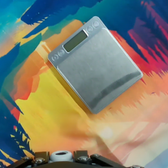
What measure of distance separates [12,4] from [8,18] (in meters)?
0.024

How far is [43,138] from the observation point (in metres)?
0.427

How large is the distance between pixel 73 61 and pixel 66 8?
0.299 feet

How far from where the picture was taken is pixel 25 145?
42.3 cm

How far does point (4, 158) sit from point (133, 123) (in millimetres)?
231

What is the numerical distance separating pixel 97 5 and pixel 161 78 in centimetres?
16.7

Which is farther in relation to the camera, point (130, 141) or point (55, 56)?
point (130, 141)

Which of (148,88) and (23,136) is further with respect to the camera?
(148,88)

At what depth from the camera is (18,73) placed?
0.419 metres

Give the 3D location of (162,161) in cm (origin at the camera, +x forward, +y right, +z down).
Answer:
(45.9, 13.9, 13.8)

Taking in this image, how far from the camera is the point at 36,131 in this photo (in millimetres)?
425

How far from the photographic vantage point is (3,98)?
1.372 ft

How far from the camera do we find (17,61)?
418mm

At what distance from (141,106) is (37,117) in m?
0.183

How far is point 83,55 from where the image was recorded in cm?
42.0

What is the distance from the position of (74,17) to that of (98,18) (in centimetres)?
4.1

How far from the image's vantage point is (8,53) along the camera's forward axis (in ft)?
1.367

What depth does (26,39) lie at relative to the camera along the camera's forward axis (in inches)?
16.53

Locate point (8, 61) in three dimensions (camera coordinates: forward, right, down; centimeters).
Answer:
(41.7, -12.6, -3.7)

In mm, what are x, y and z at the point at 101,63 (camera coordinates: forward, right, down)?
(424, 28, -34)
